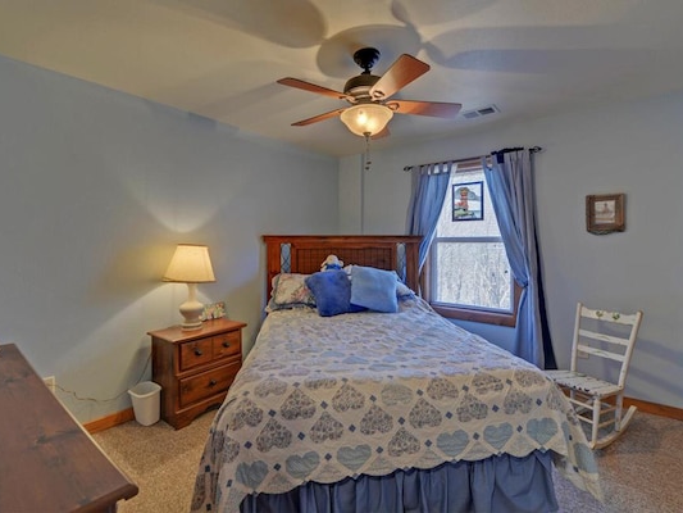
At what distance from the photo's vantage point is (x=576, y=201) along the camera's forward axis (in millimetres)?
3121

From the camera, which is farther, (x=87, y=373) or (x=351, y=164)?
(x=351, y=164)

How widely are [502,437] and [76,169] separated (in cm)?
308

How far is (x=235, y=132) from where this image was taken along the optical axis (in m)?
3.50

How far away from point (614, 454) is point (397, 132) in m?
3.12

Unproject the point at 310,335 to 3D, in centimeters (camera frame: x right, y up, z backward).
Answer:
(-20, -52, -237)

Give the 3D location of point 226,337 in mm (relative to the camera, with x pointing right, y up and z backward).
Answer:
(-955, -674, -2975)

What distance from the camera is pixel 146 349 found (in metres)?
2.89

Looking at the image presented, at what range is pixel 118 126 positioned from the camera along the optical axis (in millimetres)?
2708

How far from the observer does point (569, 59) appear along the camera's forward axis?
2.26 meters

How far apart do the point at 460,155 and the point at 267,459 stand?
131 inches

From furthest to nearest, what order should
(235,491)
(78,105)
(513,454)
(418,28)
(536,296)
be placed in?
(536,296) > (78,105) > (418,28) > (513,454) > (235,491)

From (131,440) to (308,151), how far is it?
3.29 metres

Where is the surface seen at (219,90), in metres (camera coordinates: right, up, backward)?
(-0.91, 1.24, -2.69)

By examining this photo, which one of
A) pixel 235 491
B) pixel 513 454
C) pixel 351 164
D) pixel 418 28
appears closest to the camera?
pixel 235 491

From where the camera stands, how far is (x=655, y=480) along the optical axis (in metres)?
2.01

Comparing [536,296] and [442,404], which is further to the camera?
[536,296]

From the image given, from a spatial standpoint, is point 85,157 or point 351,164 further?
point 351,164

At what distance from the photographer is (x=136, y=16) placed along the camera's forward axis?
1834mm

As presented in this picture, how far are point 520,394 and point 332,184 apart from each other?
3524 mm

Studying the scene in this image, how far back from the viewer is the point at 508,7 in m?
1.76

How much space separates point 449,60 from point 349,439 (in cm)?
225

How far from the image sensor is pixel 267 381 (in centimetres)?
159
